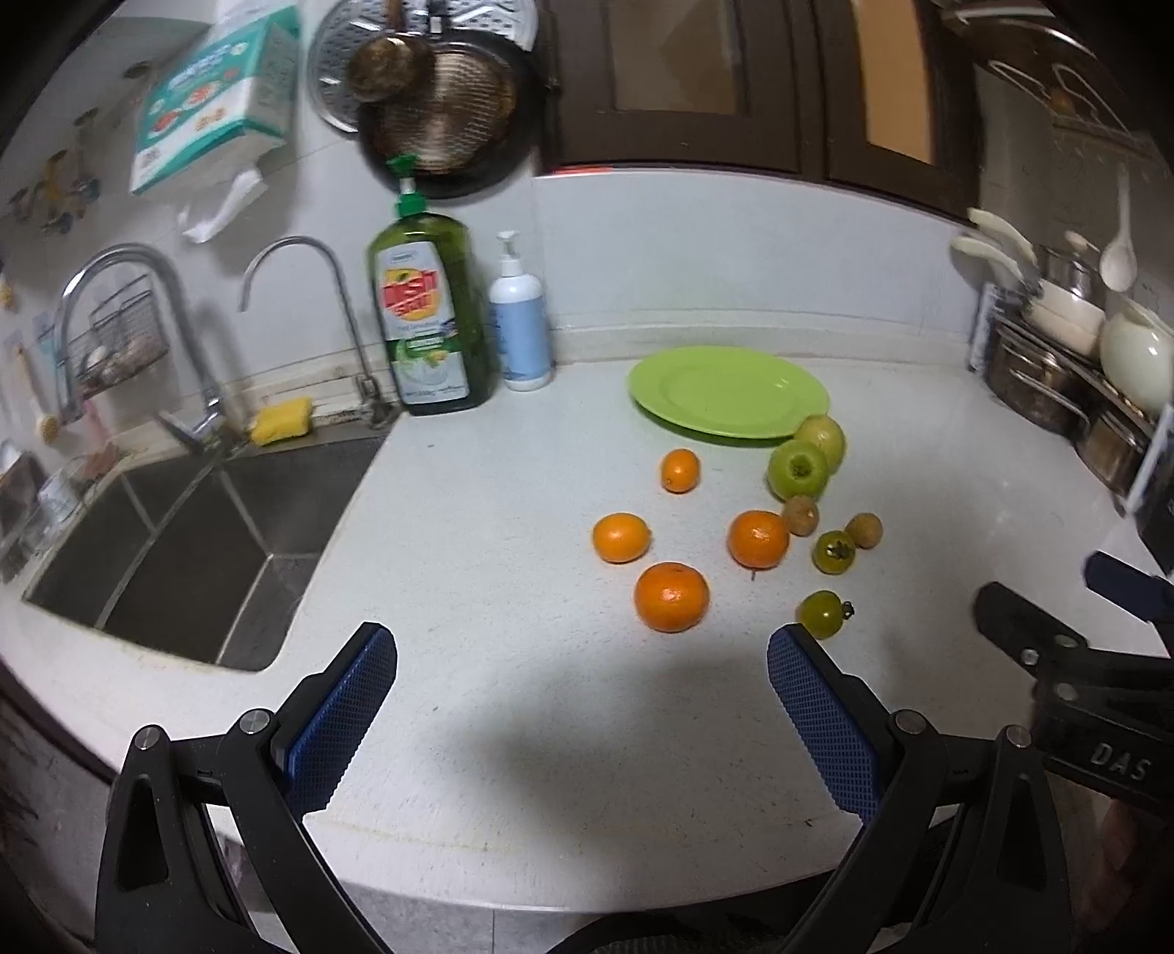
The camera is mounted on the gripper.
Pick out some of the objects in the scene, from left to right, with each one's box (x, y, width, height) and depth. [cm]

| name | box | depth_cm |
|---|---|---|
| metal faucet | [55, 244, 189, 210] | 49.3 |
| metal faucet | [239, 236, 155, 191] | 51.5 |
| yellow sponge | [250, 397, 63, 49] | 52.5 |
| green dish soap bottle | [368, 155, 124, 260] | 41.0 |
| green plate | [628, 346, 202, 94] | 48.1 |
| green apple | [767, 438, 63, 62] | 31.3 |
| green apple | [793, 415, 54, 59] | 33.8 |
| green tomato | [796, 591, 58, 49] | 22.8 |
| green tomato | [812, 531, 44, 44] | 26.3 |

